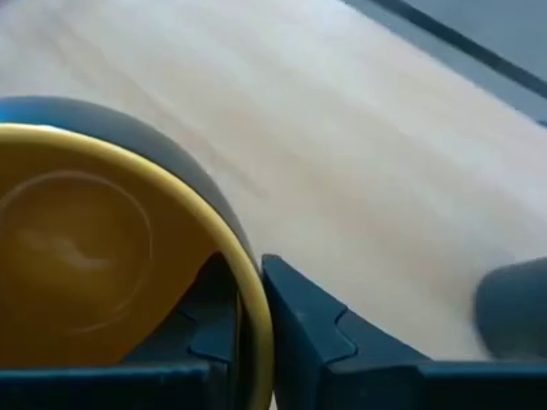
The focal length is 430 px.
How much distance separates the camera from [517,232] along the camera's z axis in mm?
273

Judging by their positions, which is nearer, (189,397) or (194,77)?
(189,397)

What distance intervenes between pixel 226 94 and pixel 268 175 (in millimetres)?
54

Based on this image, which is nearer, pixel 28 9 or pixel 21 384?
pixel 21 384

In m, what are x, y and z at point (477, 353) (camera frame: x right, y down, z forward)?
(0.108, 0.080, 0.247)

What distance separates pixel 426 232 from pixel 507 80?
1.685 meters

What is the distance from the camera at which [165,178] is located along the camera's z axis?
70 mm

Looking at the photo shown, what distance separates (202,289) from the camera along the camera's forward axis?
3.19 inches

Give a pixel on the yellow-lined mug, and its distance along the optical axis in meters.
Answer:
(20,280), 0.129 meters

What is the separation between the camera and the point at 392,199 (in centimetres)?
25.7

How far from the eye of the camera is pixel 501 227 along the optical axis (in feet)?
0.889

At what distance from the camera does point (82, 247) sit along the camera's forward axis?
0.134 meters

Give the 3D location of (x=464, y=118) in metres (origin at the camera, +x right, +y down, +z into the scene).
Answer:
(0.118, -0.054, 0.287)

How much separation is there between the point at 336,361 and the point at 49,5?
0.257 m

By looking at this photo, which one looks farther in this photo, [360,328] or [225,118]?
[225,118]

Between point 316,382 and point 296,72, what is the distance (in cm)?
22.5

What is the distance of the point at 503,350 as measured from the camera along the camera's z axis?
244 millimetres

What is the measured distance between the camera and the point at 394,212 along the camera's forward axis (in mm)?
256
